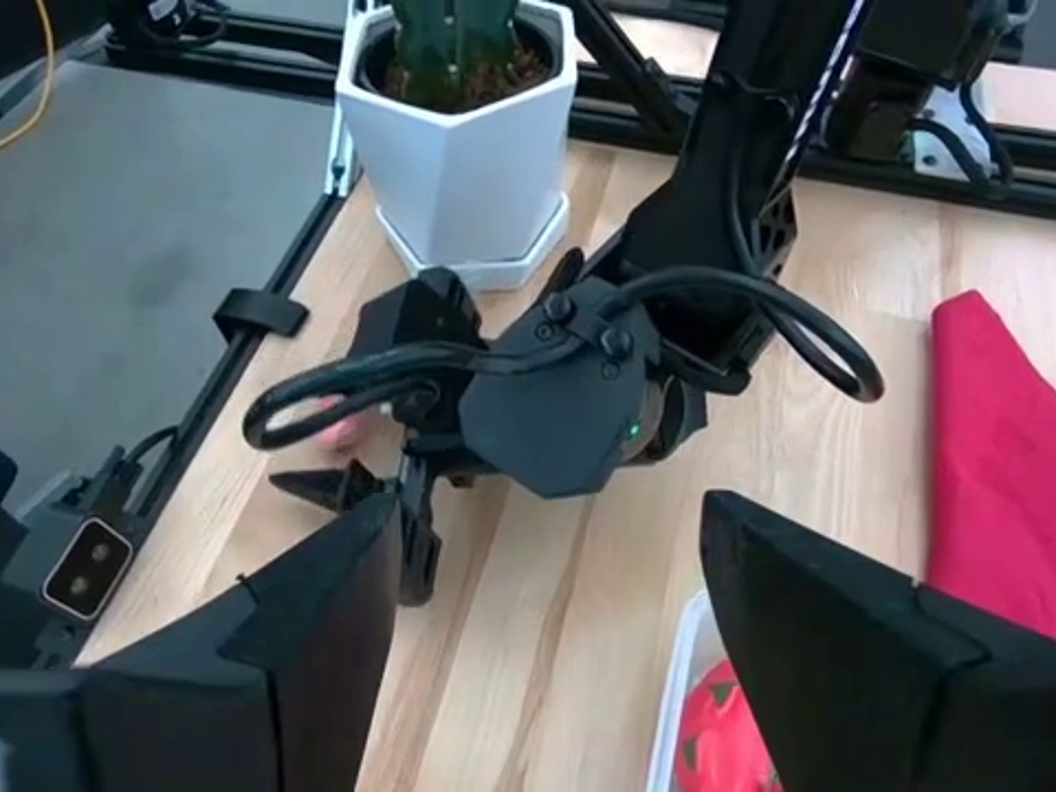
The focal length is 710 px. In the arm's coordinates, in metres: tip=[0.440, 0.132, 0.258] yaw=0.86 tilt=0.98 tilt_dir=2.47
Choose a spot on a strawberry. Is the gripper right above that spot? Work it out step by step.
Strawberry: at (722, 744)
Spot straight below the gripper: (538, 774)
Gap right in the picture ≈ 0.073 m
Gap up in the picture ≈ 0.004 m
Picture right, in the arm's axes = (cos(yaw), sin(yaw)) = (cos(0.86), sin(0.86)) = (0.652, 0.758)
Picture up, in the arm's axes = (-sin(yaw), cos(yaw)) = (-0.758, 0.652)
Move = gap right · picture right + gap up · picture up = 0.073 · (0.652, 0.758) + 0.004 · (-0.758, 0.652) = (0.045, 0.058) m
New position = tip + move = (0.440, 0.132) + (0.045, 0.058) = (0.485, 0.190) m
Length of the move = √(0.045² + 0.058²) = 0.073 m
Lined up (within 0.02 m)? 0.073 ≥ 0.02, so no
